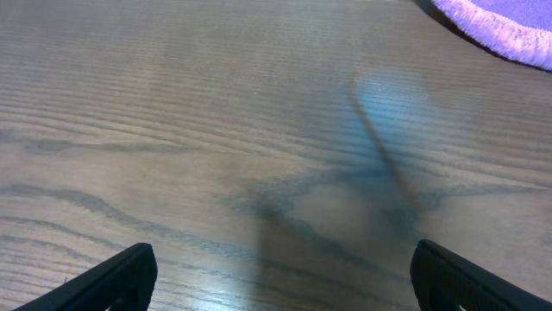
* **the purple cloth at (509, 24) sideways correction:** 0.201m to the right
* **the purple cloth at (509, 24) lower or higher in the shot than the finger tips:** Higher
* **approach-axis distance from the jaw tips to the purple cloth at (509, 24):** 0.196m
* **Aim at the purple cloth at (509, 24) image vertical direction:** Up
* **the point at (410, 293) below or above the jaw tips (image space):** Below
